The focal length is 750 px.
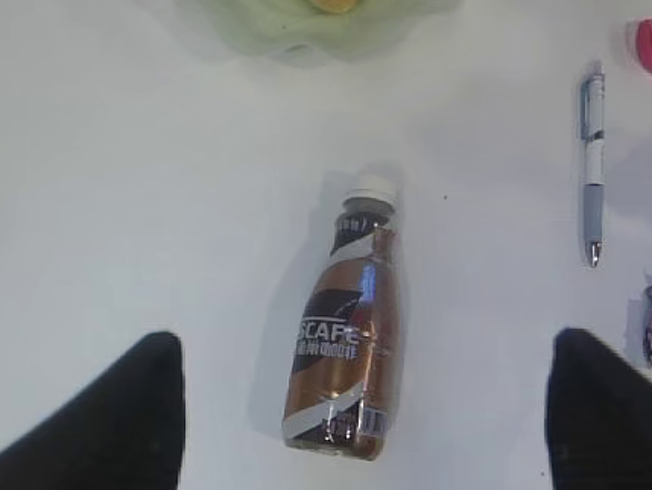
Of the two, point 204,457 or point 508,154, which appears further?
point 508,154

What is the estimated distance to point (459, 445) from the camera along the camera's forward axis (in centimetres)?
46.3

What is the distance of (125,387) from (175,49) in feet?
1.447

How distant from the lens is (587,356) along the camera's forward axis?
0.106m

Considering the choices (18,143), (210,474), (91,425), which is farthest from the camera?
(18,143)

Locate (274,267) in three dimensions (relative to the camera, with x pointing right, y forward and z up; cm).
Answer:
(-3.3, 47.9, -1.4)

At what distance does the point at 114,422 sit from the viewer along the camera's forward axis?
0.304 feet

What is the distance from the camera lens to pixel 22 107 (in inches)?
19.36

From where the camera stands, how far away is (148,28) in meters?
0.510

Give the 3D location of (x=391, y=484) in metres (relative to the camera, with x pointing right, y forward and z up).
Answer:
(0.039, 0.455, -0.141)

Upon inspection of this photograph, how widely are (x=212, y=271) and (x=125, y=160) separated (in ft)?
0.306

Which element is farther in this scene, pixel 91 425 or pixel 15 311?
pixel 15 311

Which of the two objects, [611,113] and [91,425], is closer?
[91,425]

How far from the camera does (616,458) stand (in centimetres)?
9.4

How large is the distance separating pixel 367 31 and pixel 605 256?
0.727 ft

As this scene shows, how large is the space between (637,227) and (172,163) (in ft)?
1.028

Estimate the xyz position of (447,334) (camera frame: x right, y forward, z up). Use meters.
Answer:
(0.077, 0.477, -0.056)

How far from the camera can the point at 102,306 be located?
467 millimetres

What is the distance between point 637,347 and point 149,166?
1.101ft

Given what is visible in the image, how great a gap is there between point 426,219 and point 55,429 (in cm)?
41.5

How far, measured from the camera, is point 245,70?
1.663ft

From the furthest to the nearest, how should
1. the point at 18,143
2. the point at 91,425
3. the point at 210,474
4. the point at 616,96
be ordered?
the point at 616,96 > the point at 18,143 > the point at 210,474 > the point at 91,425

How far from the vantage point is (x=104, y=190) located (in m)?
0.483
